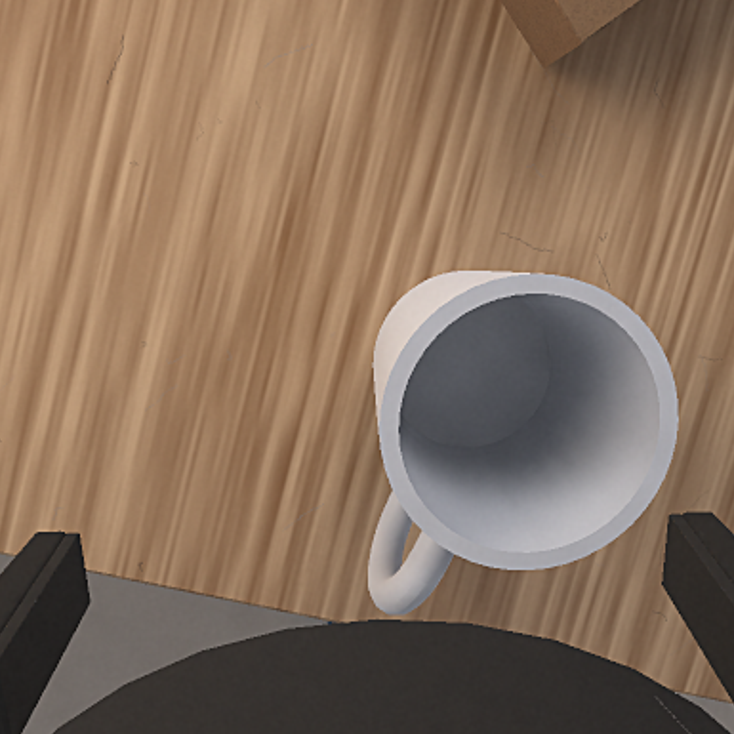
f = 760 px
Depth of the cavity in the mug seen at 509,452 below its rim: 7.1 cm
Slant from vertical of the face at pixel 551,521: 3 degrees
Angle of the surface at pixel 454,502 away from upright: 3 degrees
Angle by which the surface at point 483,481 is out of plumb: 3 degrees
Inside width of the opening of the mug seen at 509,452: 6.2 cm
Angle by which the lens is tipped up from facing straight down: 12 degrees
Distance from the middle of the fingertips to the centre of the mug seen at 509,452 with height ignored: 4.2 cm
